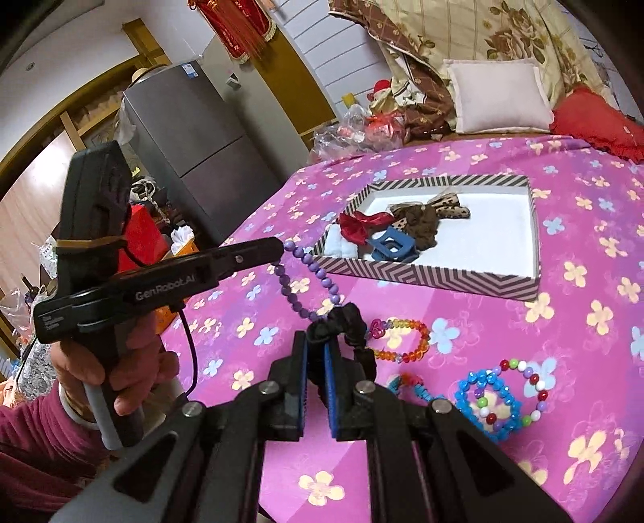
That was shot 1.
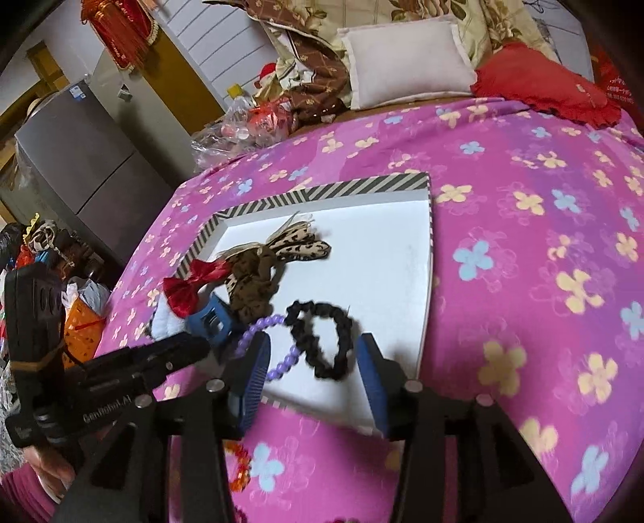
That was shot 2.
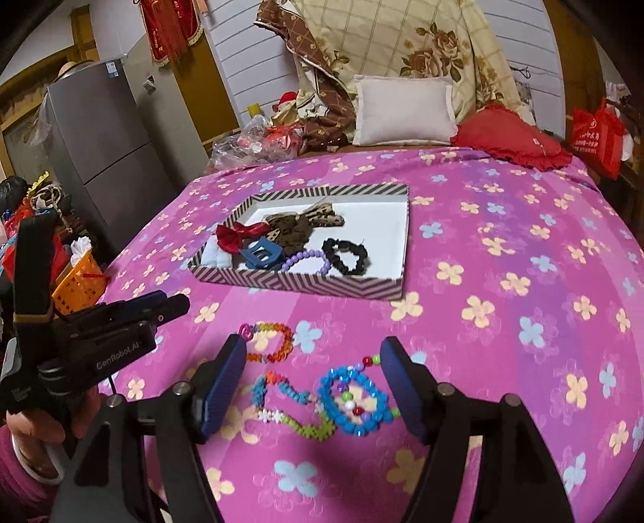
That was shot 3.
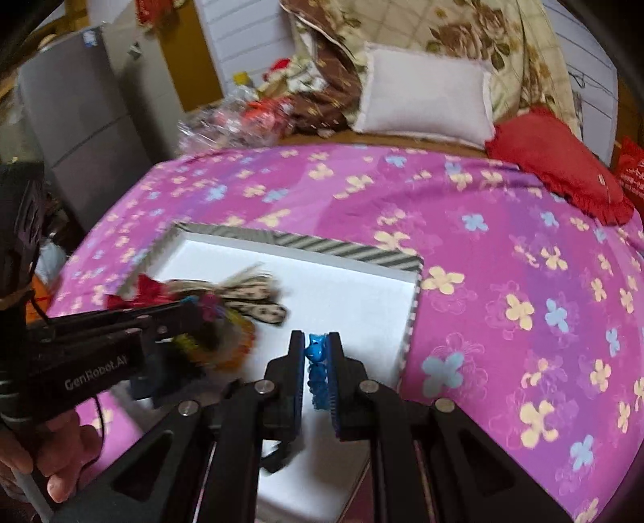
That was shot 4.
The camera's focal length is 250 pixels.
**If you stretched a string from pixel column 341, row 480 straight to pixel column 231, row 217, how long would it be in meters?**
approximately 0.365m

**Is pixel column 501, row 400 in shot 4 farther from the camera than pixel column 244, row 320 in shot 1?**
no

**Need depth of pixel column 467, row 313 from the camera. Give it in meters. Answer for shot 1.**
approximately 0.221m

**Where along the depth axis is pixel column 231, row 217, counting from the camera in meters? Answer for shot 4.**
approximately 0.366m

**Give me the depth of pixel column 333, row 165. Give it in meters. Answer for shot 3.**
approximately 0.616m

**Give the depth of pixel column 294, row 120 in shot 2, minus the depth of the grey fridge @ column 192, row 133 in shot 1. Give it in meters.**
-0.410m

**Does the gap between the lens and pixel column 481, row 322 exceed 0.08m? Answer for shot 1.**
yes

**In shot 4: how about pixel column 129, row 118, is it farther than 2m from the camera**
no

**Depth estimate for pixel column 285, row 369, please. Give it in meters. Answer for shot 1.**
approximately 0.095m

